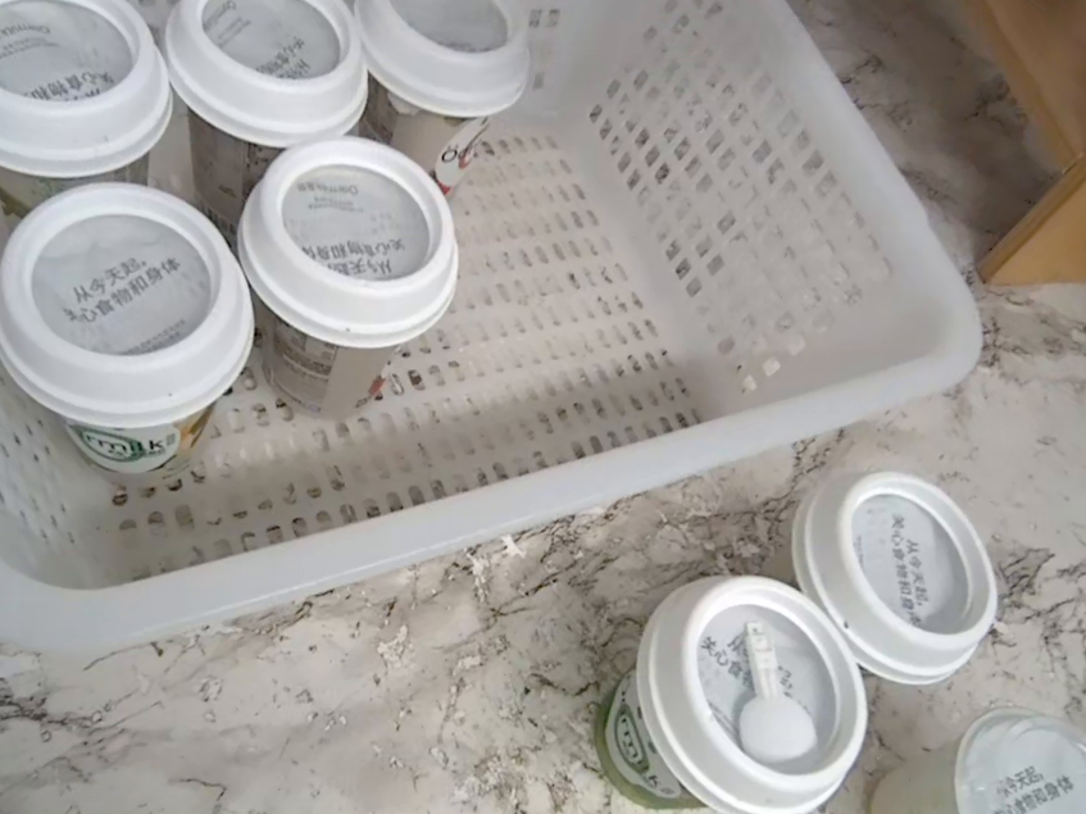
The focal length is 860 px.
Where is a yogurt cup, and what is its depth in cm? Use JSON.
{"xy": [118, 319], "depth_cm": 23.7}
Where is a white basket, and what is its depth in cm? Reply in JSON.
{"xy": [708, 298], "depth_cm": 37.9}
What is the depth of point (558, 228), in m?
0.414
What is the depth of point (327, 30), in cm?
30.7
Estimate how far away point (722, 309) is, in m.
0.374
